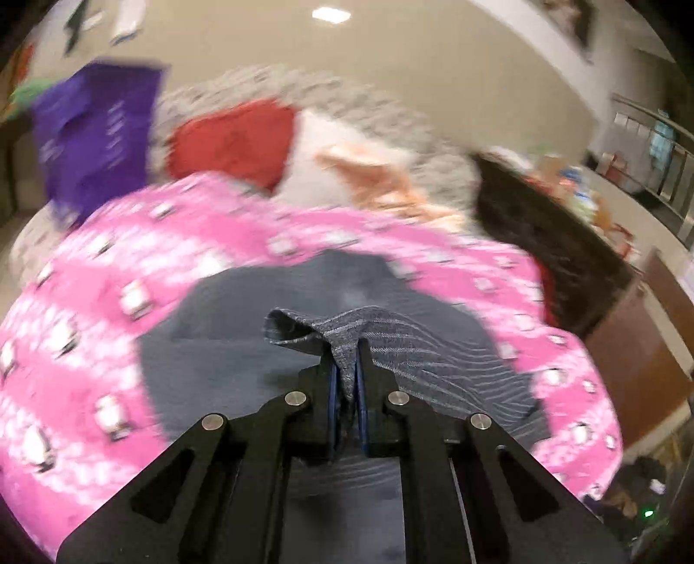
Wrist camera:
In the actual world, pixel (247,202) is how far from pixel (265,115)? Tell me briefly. About 44.2 cm apart.
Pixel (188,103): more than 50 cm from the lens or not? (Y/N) Y
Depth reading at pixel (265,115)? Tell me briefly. I'd say 67.4 cm.
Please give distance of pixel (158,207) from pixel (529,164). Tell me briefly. Just about 168.3 cm.
